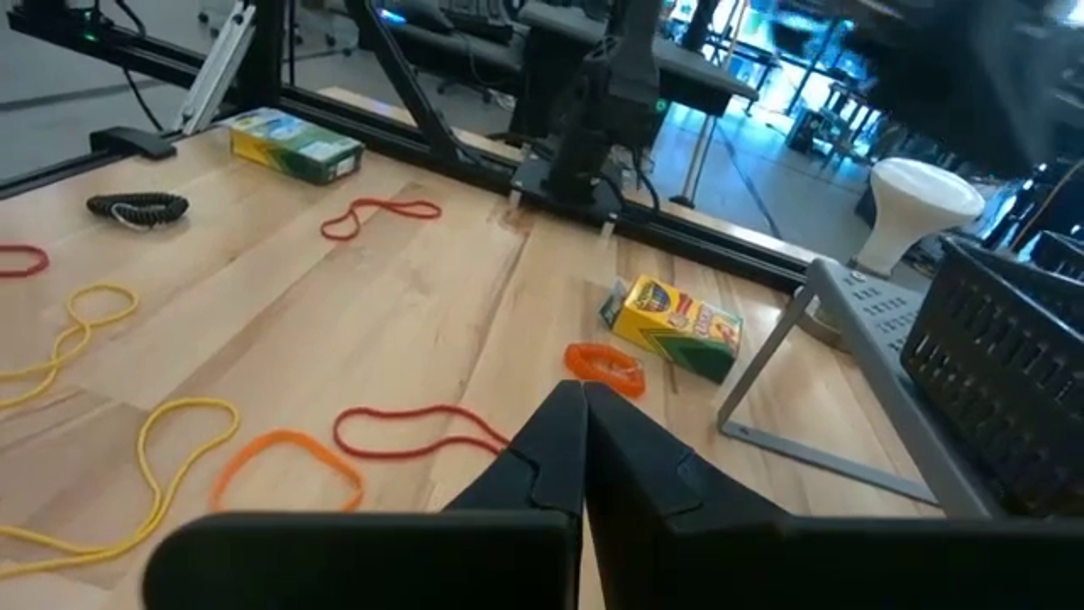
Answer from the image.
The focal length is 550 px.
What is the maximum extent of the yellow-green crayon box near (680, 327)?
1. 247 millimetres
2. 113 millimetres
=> 2
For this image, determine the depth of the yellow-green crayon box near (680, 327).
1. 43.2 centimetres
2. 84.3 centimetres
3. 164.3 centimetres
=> 1
